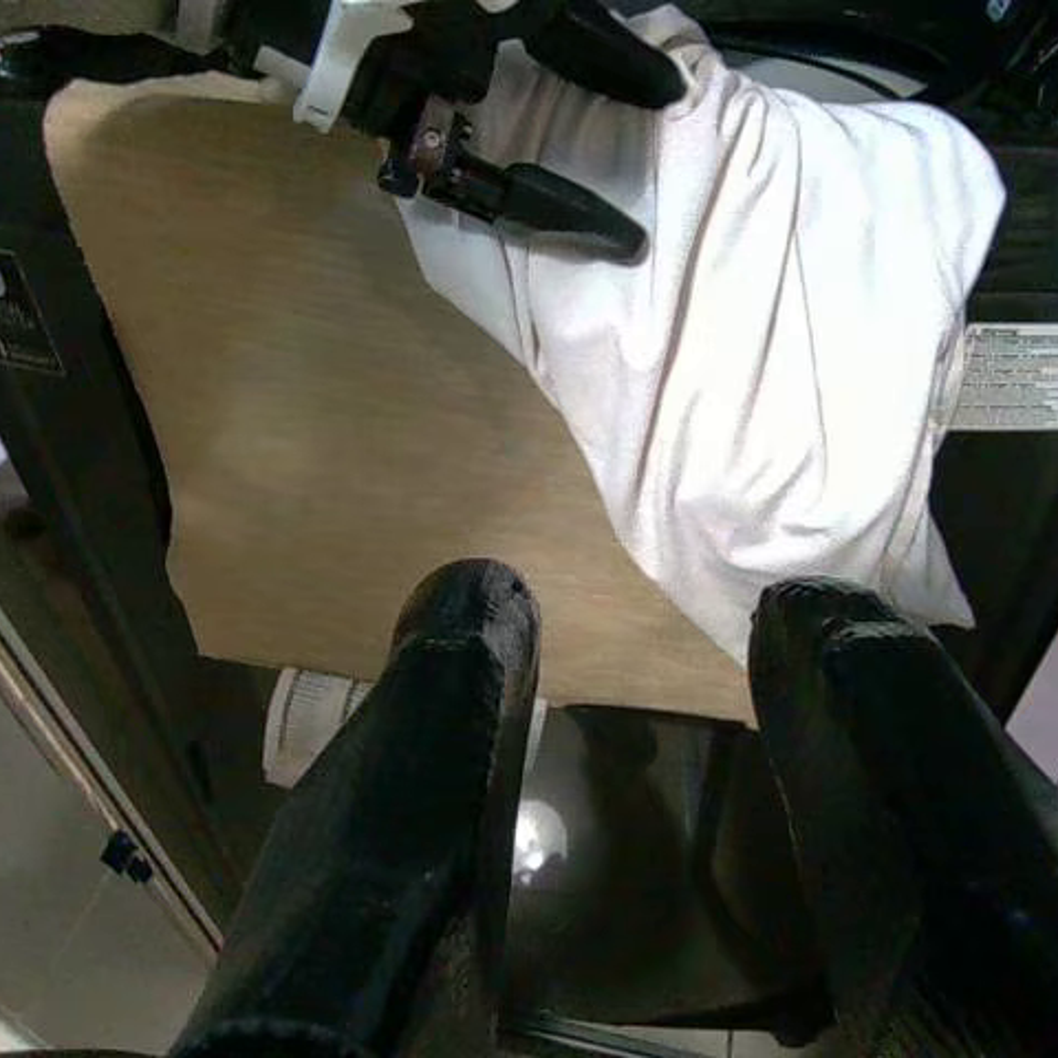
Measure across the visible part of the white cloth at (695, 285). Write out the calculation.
True size ≈ 19.0 cm
Endpoints: (672, 599), (713, 52)
Size in pixels = √((713 - 672)² + (599 - 52)²) = 549 px
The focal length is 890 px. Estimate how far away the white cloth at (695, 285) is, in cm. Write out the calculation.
Distance from the camera = focal length · true size / size in pixels = 890 · 19.0 / 549 = 30.8 cm
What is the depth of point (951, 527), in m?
0.370
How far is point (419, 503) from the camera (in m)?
0.390
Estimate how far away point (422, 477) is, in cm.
38.0
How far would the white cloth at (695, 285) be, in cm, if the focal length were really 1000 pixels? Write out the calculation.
Distance from the camera = focal length · true size / size in pixels = 1000 · 19.0 / 549 = 34.6 cm
